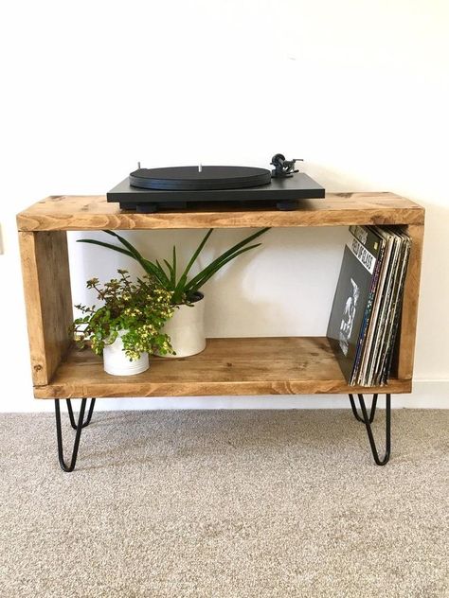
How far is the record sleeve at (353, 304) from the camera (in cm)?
131.9
